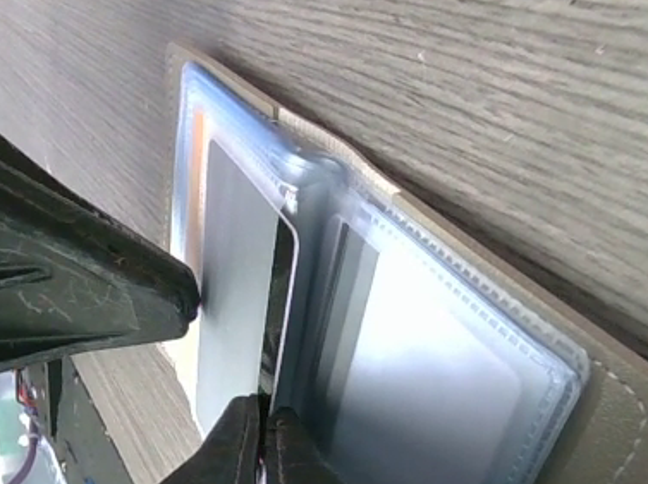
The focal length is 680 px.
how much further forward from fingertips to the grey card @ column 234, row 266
Approx. 3.0 cm.
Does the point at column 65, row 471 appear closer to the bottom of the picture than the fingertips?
Yes.
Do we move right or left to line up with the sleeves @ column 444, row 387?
Right.
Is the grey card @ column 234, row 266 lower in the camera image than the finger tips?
No.
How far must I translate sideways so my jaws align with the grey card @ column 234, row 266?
Left 0.7 cm.
